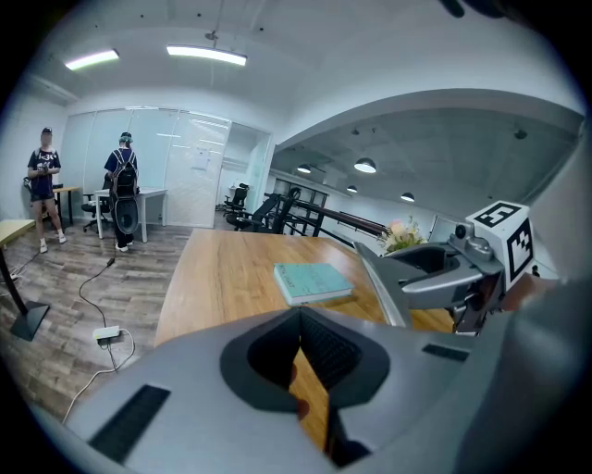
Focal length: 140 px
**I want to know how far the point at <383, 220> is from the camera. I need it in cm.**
about 484.3 centimetres

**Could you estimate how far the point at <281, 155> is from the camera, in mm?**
about 4672 millimetres

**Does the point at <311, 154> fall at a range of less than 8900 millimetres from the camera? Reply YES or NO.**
YES

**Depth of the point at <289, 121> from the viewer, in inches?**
about 96.3 inches

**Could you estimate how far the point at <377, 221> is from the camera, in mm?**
about 5002 millimetres

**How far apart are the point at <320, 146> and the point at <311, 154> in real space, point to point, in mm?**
about 1007 millimetres

